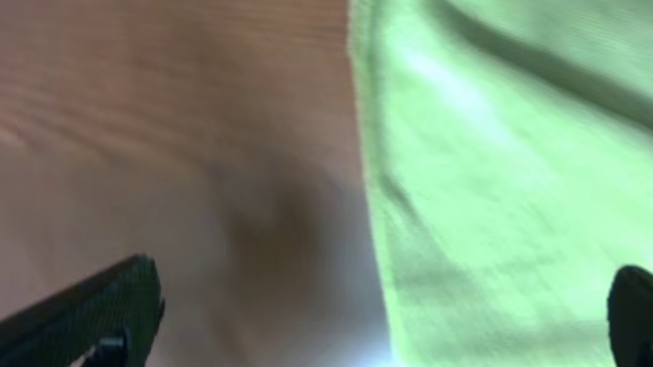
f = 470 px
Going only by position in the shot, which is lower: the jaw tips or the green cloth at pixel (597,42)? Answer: the jaw tips
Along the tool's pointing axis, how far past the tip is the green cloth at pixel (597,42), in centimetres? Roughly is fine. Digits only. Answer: 16
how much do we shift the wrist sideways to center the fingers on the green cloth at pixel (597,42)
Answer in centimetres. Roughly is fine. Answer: 11 to the right
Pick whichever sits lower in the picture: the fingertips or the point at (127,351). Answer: the point at (127,351)
